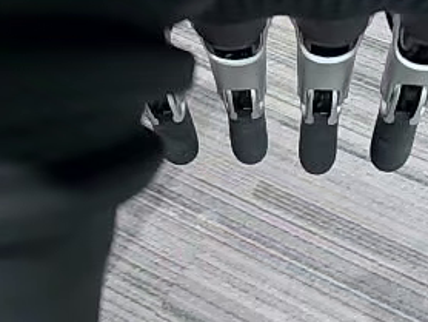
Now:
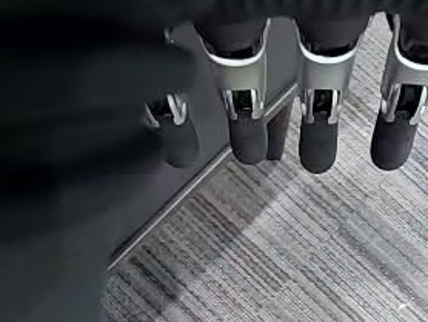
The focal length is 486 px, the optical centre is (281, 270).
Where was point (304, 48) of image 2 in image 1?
on the gripper
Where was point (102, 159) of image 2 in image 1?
on the gripper
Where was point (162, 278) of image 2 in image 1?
out of view
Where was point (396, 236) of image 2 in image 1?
[217, 297]
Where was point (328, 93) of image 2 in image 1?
on the gripper
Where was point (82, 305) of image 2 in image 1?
on the gripper
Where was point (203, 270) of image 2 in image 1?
out of view
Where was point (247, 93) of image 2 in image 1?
on the gripper
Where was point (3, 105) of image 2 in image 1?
on the gripper
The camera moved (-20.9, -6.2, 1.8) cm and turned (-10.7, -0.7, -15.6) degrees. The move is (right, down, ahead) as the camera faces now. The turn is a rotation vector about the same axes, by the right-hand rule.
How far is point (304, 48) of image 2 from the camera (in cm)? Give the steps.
Match in image 1: it moves with the camera, so can't triangulate
Estimated depth ≈ 13.7 cm
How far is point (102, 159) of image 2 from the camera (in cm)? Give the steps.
Match in image 1: it moves with the camera, so can't triangulate
Estimated depth ≈ 6.6 cm
